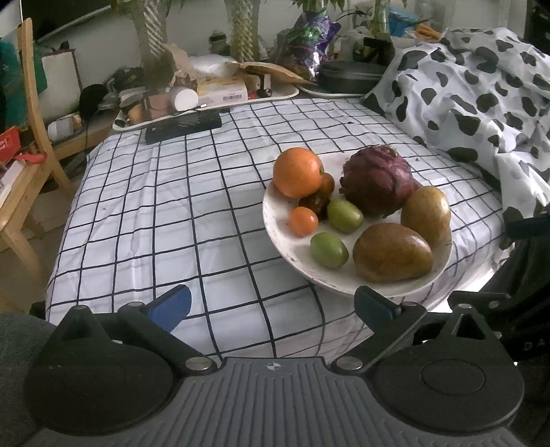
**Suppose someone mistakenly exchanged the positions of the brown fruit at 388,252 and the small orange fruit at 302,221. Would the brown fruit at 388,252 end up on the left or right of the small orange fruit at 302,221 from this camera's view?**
Left.

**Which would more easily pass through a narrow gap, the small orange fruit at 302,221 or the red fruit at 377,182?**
The small orange fruit.

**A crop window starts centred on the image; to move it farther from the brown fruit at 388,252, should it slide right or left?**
Left.

